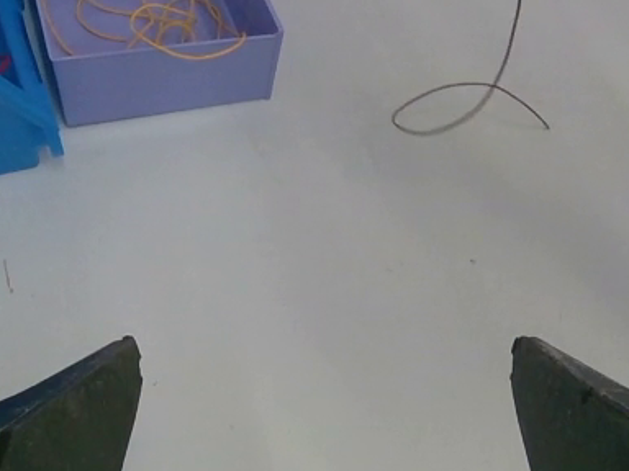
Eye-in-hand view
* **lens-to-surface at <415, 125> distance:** 57 centimetres.
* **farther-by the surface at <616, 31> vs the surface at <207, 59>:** 21 centimetres.
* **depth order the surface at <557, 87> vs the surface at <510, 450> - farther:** The surface at <557, 87>.
